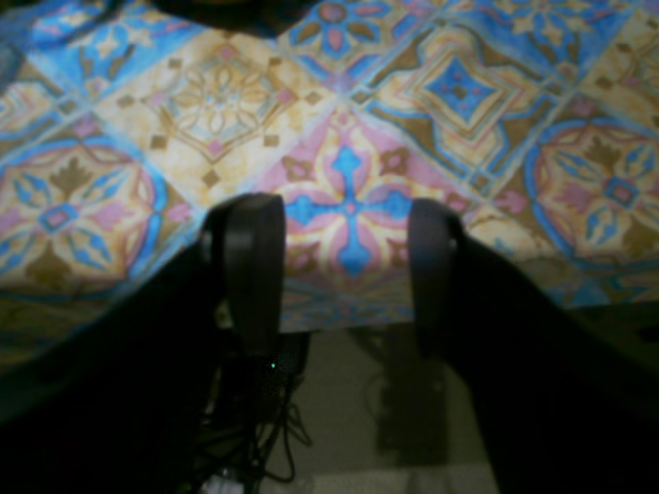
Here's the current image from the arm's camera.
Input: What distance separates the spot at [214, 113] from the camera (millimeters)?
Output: 189
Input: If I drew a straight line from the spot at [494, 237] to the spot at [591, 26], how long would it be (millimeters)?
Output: 160
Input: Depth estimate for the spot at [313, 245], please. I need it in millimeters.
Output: 158
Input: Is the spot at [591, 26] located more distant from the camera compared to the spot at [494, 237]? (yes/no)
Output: Yes.
